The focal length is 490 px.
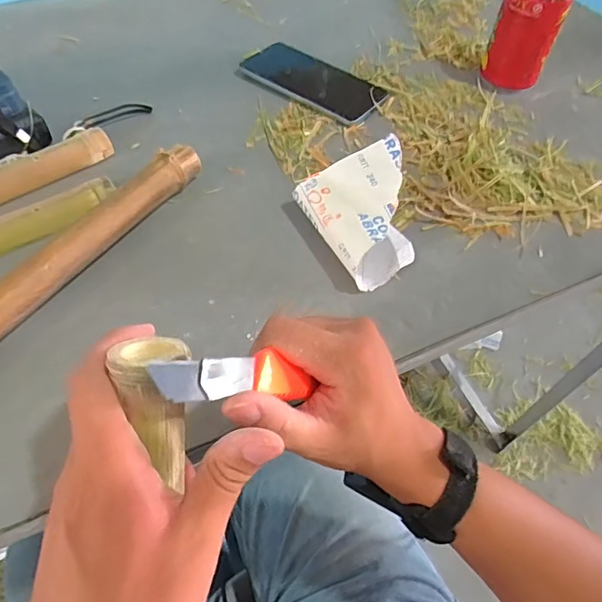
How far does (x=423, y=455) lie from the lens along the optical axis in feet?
0.970

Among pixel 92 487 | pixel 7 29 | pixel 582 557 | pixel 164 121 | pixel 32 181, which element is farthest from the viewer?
pixel 7 29

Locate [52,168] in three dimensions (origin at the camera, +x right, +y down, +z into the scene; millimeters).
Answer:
(-225, -120, 444)

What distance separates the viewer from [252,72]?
546 millimetres

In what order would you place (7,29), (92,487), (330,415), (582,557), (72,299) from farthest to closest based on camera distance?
(7,29)
(72,299)
(582,557)
(330,415)
(92,487)

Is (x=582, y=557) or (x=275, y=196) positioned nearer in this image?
(x=582, y=557)

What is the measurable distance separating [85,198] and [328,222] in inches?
8.19

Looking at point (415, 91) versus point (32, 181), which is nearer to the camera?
point (32, 181)

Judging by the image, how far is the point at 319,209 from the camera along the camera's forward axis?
39.4cm

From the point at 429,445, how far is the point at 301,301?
139 millimetres

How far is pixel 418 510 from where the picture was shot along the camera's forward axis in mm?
303

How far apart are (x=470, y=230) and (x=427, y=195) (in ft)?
0.176

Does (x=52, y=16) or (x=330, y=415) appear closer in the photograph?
(x=330, y=415)

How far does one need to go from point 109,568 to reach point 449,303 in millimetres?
284

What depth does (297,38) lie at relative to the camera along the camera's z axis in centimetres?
61.1

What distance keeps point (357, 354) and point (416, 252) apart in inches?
6.99

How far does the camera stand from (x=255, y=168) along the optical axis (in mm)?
465

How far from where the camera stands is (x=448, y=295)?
15.01 inches

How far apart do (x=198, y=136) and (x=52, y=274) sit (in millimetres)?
214

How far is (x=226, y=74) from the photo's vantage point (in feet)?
1.827

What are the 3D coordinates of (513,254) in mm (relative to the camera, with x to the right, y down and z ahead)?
(177, -39, 410)

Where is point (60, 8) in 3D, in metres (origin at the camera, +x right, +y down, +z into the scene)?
(-0.300, -0.365, 0.612)

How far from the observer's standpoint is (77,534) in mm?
192
